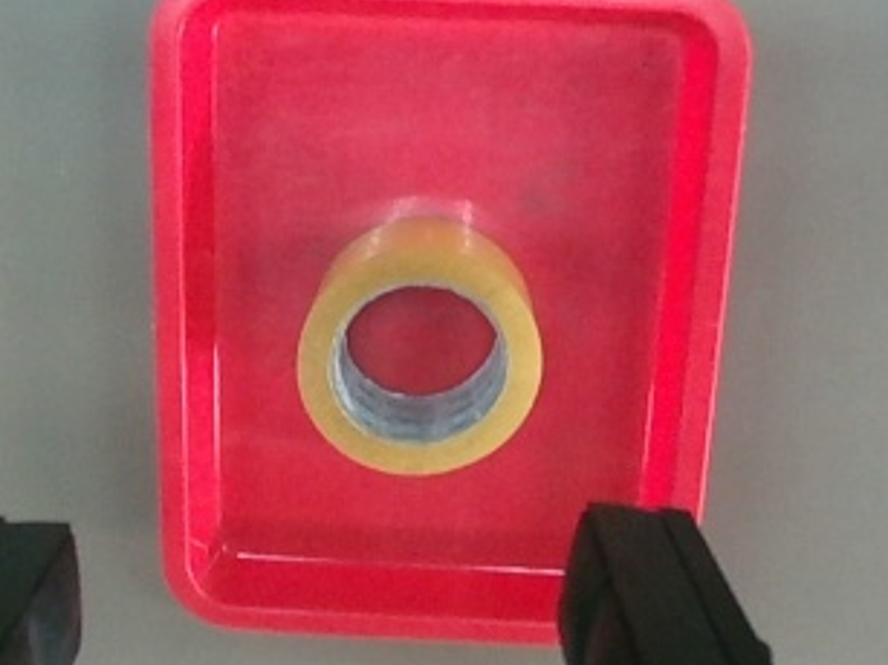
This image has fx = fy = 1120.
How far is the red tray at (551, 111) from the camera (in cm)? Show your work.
True size ~ 26.5 cm
Opposite edges: (157, 294), (721, 314)
Size in pixels = sqrt((721 - 157)**2 + (314 - 294)**2) = 564 px
Distance from the camera = focal length * true size / size in pixels = 1120 * 26.5 / 564 = 52.6 cm
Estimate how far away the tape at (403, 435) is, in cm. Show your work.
True size ~ 11.9 cm
Opposite edges: (420, 218), (420, 472)
Size in pixels = 472 - 218 = 254 px
Distance from the camera = focal length * true size / size in pixels = 1120 * 11.9 / 254 = 52.5 cm
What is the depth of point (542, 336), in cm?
55.4
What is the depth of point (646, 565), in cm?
16.8
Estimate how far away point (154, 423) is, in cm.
57.7
